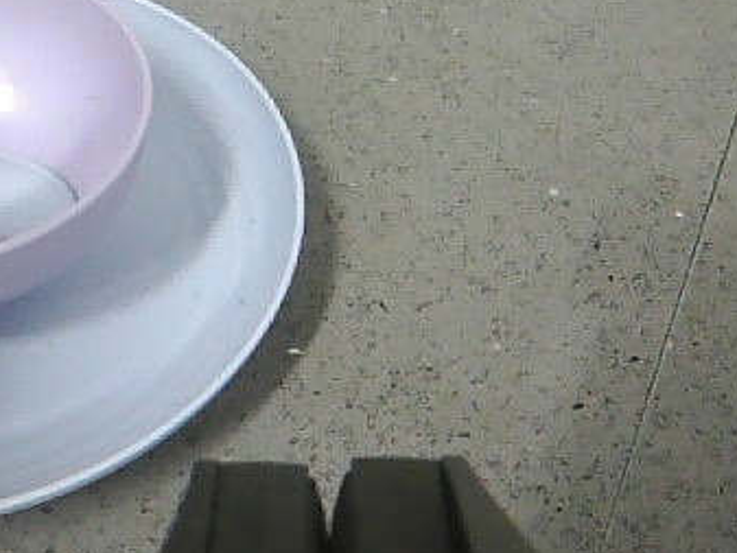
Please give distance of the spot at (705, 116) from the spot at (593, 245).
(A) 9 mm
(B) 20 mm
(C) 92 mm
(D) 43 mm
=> C
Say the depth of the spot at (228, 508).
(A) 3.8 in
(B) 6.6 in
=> A
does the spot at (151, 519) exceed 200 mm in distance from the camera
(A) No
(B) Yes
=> B
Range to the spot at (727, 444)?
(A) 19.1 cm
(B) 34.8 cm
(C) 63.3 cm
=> B
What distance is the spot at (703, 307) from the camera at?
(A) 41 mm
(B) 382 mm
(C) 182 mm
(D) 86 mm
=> B
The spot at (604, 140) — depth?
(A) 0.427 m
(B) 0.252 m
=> A
